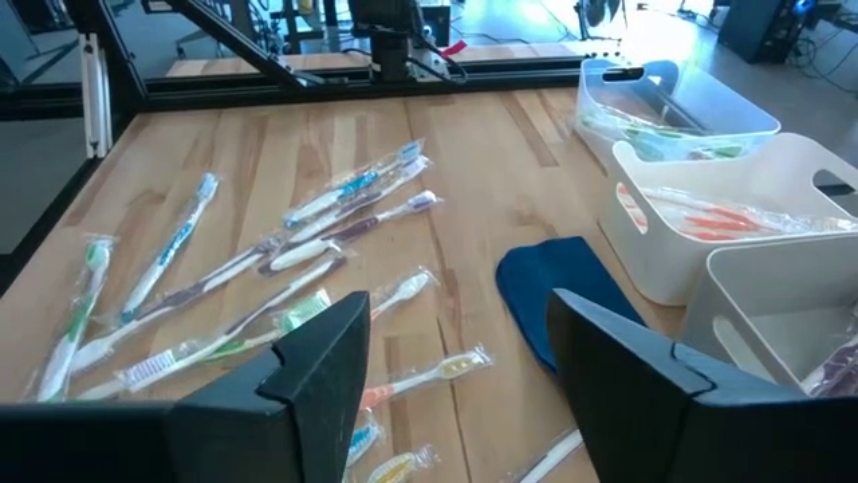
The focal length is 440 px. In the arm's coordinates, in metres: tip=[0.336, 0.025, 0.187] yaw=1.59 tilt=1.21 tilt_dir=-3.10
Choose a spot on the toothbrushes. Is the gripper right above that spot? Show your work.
Toothbrushes: at (237, 270)
Where the gripper would land: below the image
Gap right in the image ≈ -0.189 m
Gap up in the image ≈ 0.200 m
Image right, in the arm's axes = (cos(yaw), sin(yaw)) = (cos(1.59), sin(1.59)) = (-0.019, 1.000)
Image up, in the arm's axes = (-sin(yaw), cos(yaw)) = (-1.000, -0.019)
Move = gap right * image right + gap up * image up = -0.189 * (-0.019, 1.000) + 0.200 * (-1.000, -0.019) = (-0.196, -0.193) m
Target = tip + move = (0.336, 0.025) + (-0.196, -0.193) = (0.140, -0.168) m
Distance to move = sqrt((-0.196)^2 + (-0.193)^2) = 0.275 m
Lined up (within 0.02 m)? 0.275 >= 0.02, so no
